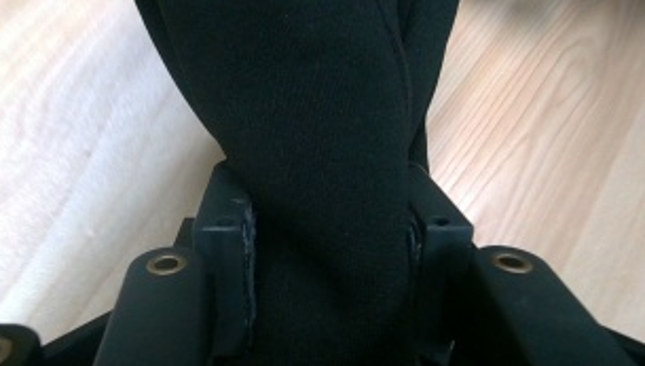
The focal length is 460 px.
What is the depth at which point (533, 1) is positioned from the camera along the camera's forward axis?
237 millimetres

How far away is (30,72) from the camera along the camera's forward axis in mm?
156

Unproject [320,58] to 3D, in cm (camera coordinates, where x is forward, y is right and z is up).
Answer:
(8.3, -0.1, 2.2)

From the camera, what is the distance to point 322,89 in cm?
8.4

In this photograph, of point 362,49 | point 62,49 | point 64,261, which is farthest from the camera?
point 62,49

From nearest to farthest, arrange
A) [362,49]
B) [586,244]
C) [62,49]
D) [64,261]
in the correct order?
1. [362,49]
2. [64,261]
3. [62,49]
4. [586,244]

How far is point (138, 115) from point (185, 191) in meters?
0.033

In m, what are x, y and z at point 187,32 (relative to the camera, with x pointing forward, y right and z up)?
(0.084, -0.025, 0.028)

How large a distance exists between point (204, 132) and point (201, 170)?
0.015 m

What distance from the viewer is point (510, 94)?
21.4cm

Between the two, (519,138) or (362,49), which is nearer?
(362,49)

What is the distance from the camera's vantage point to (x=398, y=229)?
0.285ft

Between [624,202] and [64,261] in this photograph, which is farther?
[624,202]

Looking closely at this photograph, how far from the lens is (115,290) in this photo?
0.142 metres

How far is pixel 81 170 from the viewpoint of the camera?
15.1 centimetres

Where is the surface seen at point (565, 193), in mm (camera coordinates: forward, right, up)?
(205, 103, -5)

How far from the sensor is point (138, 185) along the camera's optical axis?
155mm

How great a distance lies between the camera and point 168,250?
0.257 ft

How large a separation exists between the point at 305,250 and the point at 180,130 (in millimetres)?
95

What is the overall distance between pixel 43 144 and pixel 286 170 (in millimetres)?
110

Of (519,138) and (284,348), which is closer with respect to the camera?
(284,348)

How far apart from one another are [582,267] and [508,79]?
0.087m

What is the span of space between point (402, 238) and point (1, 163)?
136 millimetres
